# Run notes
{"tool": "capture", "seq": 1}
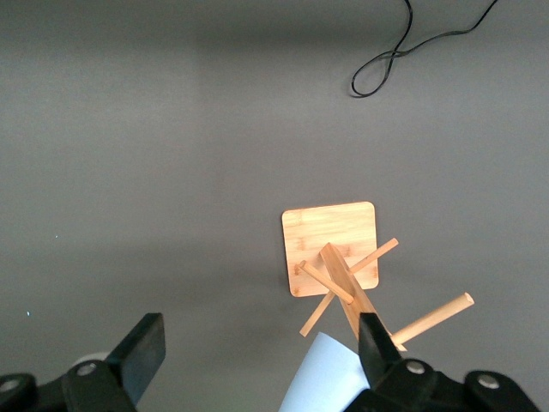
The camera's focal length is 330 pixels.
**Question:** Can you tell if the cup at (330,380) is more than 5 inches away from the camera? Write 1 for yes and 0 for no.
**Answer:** 1

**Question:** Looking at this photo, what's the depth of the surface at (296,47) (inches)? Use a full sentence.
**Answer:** The distance between the lens and the surface at (296,47) is 21.0 inches.

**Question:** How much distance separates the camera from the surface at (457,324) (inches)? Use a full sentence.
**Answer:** The distance from the camera to the surface at (457,324) is 24.6 inches.

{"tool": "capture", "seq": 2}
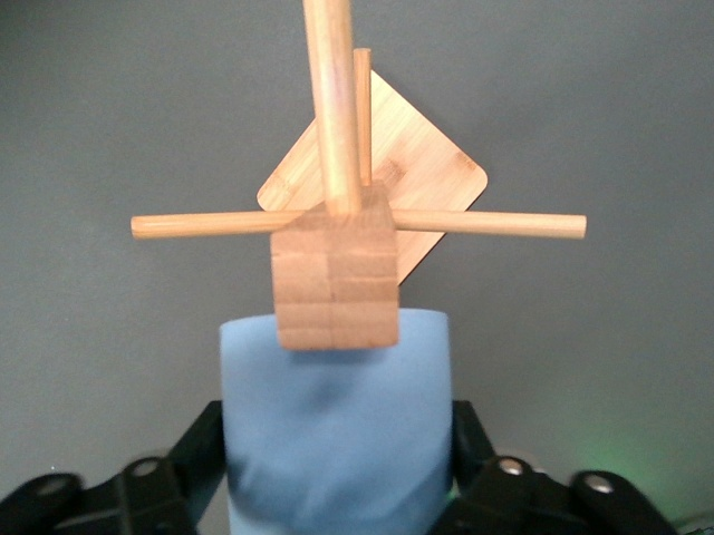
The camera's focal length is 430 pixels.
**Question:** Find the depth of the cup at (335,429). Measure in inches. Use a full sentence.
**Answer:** The depth of the cup at (335,429) is 4.6 inches.

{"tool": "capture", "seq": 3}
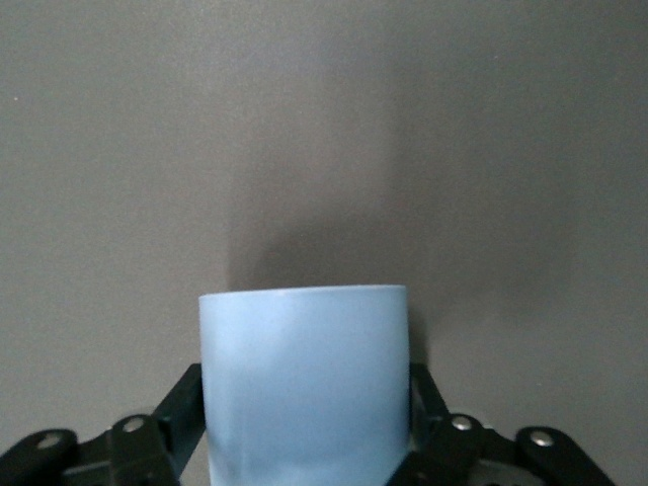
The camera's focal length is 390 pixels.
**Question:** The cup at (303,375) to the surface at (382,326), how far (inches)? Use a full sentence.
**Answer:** The estimated distance from the surface at (382,326) to the cup at (303,375) is 1.1 inches.

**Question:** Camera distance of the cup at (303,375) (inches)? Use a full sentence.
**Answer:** From the lens, the cup at (303,375) is about 4.4 inches away.

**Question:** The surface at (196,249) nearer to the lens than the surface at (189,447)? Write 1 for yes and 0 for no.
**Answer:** 0

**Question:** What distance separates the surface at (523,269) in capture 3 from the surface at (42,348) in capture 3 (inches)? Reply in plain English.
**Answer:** Straight-line distance, the surface at (523,269) in capture 3 to the surface at (42,348) in capture 3: 9.3 inches.

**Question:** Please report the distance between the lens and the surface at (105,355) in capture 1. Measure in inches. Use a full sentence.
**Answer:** The image puts the surface at (105,355) in capture 1 at a depth of 24.5 inches.

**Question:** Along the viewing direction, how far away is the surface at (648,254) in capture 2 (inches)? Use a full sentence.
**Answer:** The distance between the lens and the surface at (648,254) in capture 2 is 16.5 inches.

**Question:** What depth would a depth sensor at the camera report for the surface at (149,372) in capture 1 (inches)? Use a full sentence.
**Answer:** Seen from the camera, the surface at (149,372) in capture 1 lies at a depth of 5.3 inches.

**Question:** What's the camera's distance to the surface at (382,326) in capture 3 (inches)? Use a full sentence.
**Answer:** From the lens, the surface at (382,326) in capture 3 is about 4.8 inches away.

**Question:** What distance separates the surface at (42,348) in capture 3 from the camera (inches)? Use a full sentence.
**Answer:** Measured from the camera, the surface at (42,348) in capture 3 is 7.6 inches away.

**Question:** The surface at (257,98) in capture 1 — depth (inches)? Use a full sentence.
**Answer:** Measured from the camera, the surface at (257,98) in capture 1 is 21.5 inches away.

